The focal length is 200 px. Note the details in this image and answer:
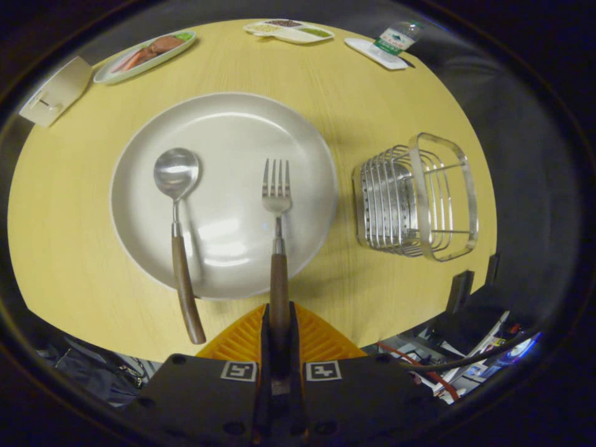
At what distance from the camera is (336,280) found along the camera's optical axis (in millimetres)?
201

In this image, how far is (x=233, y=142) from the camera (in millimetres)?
178

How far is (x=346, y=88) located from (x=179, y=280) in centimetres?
33.5

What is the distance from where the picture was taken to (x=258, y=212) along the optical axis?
182mm

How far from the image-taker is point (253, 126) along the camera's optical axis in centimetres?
18.1

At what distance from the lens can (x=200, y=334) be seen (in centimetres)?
12.2

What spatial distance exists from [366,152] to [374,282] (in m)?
0.17

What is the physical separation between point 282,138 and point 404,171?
0.487 feet

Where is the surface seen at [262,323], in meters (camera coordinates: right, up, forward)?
(-0.021, -0.071, 0.111)

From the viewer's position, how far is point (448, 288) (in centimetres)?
24.6

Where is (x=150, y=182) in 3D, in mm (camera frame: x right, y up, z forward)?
(-141, 47, 156)

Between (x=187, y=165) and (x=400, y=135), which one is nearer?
(x=187, y=165)

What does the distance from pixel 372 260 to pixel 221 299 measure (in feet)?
0.53

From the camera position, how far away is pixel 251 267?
0.17 metres

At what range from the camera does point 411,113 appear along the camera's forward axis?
0.826 ft

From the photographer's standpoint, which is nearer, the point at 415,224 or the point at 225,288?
the point at 225,288

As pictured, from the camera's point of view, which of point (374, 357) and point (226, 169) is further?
point (226, 169)
